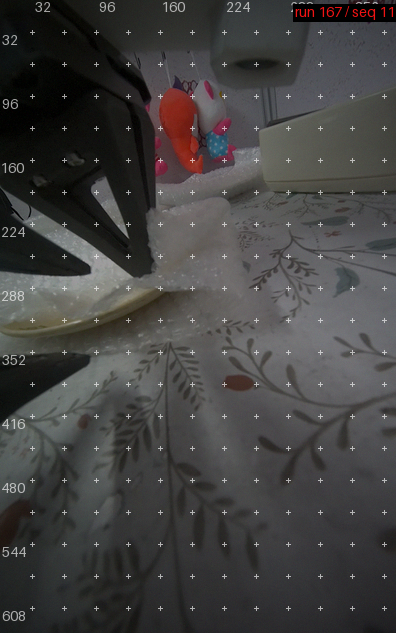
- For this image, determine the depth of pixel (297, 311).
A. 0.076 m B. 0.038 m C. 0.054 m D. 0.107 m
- D
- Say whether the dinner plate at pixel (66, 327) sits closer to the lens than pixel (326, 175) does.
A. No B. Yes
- B
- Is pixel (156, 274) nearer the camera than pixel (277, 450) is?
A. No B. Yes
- A
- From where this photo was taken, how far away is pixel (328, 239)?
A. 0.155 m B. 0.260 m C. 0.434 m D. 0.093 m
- A
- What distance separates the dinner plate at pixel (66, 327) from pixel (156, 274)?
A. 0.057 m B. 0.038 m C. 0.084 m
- A
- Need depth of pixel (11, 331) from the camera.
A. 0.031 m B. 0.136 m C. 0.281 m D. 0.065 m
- B
